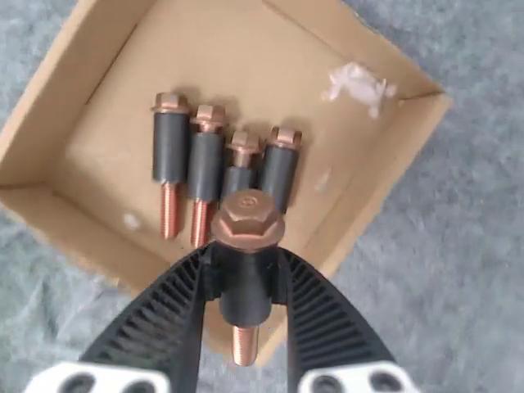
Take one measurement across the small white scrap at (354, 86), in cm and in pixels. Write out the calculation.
Physical size ≈ 3.2 cm
Endpoints: (329, 77), (383, 97)
Size in pixels = √((383 − 329)² + (97 − 77)²) = 58 px
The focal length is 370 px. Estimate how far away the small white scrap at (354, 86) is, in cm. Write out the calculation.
Distance from the camera = focal length × physical size / size in pixels = 370 × 3.2 / 58 = 20.4 cm
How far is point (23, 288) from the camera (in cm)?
21.2
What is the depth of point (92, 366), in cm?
7.5
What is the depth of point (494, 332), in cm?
21.9
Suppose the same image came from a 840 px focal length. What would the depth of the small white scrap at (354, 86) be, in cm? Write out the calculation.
Distance from the camera = focal length × physical size / size in pixels = 840 × 3.2 / 58 = 46.3 cm
